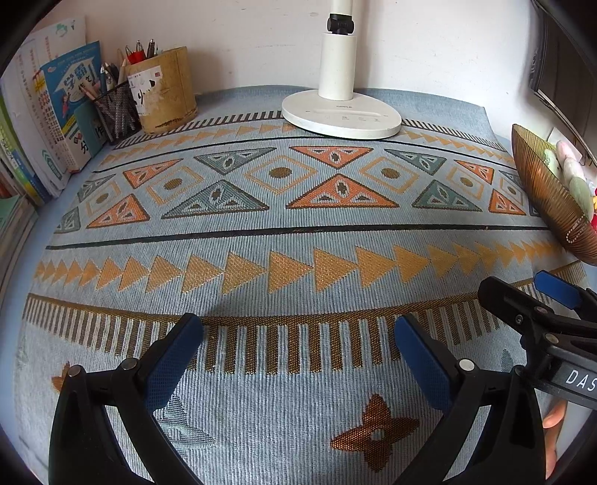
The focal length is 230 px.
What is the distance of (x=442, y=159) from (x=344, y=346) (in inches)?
9.40

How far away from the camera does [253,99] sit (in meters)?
0.302

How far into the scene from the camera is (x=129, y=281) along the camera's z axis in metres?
0.126

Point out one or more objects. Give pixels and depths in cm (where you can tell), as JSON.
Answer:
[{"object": "black mesh pen cup", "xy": [116, 112]}, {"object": "bamboo pen holder", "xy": [164, 90], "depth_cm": 21.2}, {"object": "patterned blue cloth", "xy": [299, 231], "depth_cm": 15.0}, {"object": "bowl", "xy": [552, 202]}]

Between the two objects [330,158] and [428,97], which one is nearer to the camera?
[330,158]

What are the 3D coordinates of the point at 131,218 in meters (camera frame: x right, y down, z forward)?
(-0.143, -0.026, 0.161)

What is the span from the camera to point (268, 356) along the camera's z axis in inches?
4.11

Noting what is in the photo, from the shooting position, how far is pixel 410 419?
8.1cm

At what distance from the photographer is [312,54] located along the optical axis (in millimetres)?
263

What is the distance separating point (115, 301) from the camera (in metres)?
0.117

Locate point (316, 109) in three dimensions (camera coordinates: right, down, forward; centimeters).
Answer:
(2.5, -16.9, 24.0)

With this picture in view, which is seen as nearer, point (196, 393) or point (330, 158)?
point (196, 393)

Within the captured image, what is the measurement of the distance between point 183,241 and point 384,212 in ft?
0.481

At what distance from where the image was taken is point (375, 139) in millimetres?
229

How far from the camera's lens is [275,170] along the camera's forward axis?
0.624ft

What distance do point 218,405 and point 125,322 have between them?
0.255ft

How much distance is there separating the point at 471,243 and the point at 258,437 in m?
0.194

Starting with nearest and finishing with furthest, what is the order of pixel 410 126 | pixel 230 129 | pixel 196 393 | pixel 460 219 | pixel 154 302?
pixel 196 393, pixel 154 302, pixel 460 219, pixel 230 129, pixel 410 126
